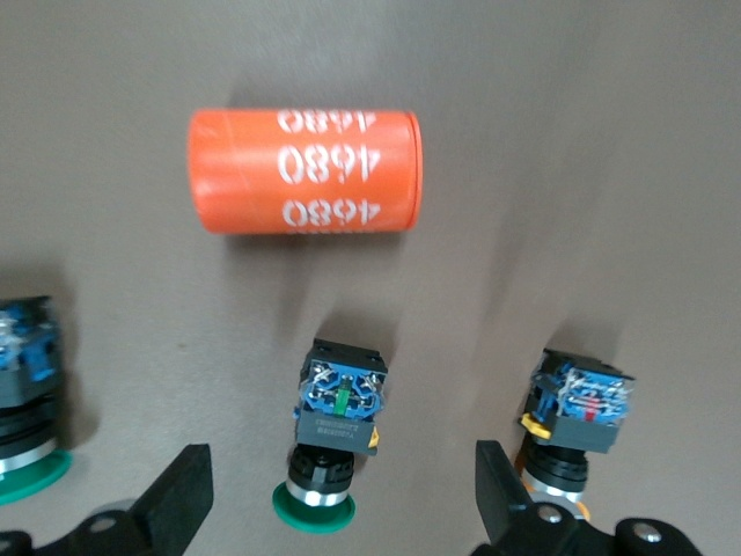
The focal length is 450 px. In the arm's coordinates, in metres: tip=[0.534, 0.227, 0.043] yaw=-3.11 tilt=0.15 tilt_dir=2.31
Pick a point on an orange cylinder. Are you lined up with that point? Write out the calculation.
Orange cylinder: pixel (271, 170)
Spot straight below the gripper: (343, 418)
Gap right in the picture ≈ -0.022 m
Gap up in the picture ≈ 0.102 m
Picture right, in the arm's axes = (cos(yaw), sin(yaw)) = (cos(-3.11), sin(-3.11)) = (-1.000, -0.032)
Picture up, in the arm's axes = (-sin(yaw), cos(yaw)) = (0.032, -1.000)
Move = gap right × picture right + gap up × picture up = -0.022 × (-1.000, -0.032) + 0.102 × (0.032, -1.000) = (0.025, -0.101) m
Target = tip + move = (0.534, 0.227) + (0.025, -0.101) = (0.559, 0.126) m
Distance to move = √(0.025² + (-0.101)²) = 0.104 m
Lined up (within 0.02 m)? 0.104 ≥ 0.02, so no
